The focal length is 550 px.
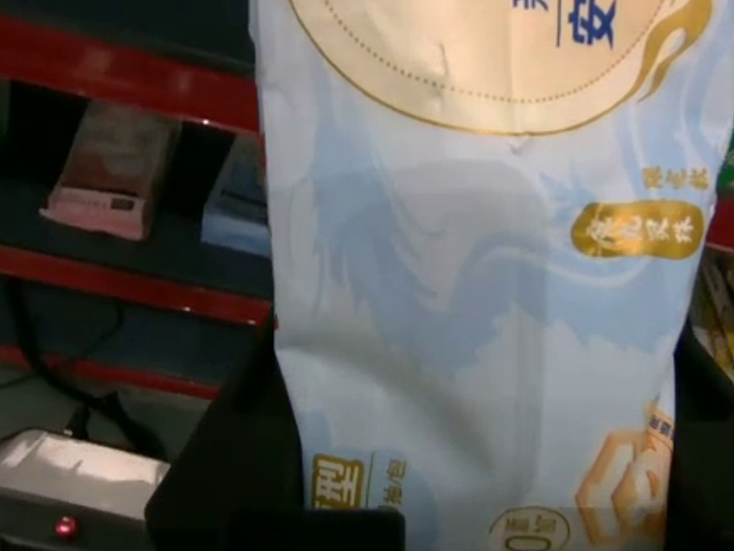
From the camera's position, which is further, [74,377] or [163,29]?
[74,377]

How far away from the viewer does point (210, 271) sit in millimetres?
720

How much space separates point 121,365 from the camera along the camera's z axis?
3.487ft

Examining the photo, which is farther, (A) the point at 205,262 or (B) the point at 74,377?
(B) the point at 74,377

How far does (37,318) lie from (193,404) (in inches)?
12.62

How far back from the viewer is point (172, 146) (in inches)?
29.42

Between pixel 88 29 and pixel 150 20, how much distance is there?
0.035 metres

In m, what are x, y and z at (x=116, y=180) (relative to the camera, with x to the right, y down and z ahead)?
(-0.309, -0.118, 0.715)

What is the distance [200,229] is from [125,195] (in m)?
0.096

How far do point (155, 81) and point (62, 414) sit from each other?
1016 mm

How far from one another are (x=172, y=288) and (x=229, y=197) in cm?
13.5

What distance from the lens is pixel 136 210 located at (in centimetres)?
70.1

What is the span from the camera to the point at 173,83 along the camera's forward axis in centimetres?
34.8

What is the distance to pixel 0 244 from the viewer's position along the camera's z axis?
70.8 centimetres

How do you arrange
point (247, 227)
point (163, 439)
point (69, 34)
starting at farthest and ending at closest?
1. point (163, 439)
2. point (247, 227)
3. point (69, 34)

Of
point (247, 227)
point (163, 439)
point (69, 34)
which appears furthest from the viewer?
point (163, 439)

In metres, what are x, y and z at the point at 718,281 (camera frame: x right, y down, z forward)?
(0.496, 0.009, 0.742)

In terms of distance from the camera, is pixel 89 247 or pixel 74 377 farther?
pixel 74 377

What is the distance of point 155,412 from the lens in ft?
3.692

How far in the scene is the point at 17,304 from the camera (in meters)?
1.059

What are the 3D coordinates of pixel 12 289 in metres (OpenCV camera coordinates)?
(-0.641, 0.026, 1.062)

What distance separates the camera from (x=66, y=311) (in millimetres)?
1073

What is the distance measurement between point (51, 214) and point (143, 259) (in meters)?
0.120
